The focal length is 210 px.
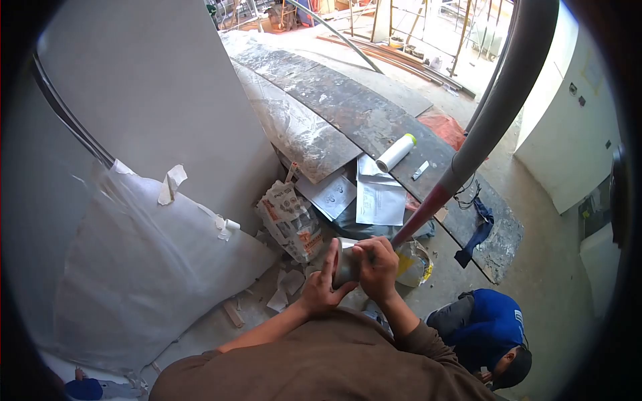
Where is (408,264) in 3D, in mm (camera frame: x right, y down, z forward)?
(558, 396, 1071)

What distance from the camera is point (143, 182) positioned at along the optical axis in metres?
0.524

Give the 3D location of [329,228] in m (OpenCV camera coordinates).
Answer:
(0.099, 0.188, 1.227)

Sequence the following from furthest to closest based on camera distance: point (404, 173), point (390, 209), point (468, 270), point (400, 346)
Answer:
1. point (468, 270)
2. point (390, 209)
3. point (404, 173)
4. point (400, 346)

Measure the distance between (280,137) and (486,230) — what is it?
106.9 centimetres

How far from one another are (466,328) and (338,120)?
1277 mm

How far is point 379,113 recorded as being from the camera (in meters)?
0.780

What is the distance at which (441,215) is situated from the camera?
1.875 feet

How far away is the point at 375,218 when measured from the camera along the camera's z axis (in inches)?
39.53

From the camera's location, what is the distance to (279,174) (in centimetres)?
118.6

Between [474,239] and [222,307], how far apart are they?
1.669m

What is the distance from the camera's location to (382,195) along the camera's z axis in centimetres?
103.0

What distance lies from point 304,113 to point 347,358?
124.1 centimetres

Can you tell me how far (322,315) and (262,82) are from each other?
5.073 ft

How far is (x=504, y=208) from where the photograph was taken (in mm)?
524

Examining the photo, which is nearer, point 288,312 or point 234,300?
point 288,312

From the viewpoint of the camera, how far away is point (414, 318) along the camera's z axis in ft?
1.051

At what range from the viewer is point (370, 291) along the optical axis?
350 mm

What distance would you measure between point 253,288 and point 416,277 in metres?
1.111

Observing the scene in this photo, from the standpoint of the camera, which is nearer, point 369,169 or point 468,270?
point 369,169

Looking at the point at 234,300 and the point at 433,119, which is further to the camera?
the point at 234,300

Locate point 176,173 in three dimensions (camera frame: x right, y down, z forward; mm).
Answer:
(-510, -88, 649)

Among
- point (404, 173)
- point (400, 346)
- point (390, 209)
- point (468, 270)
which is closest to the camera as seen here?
point (400, 346)
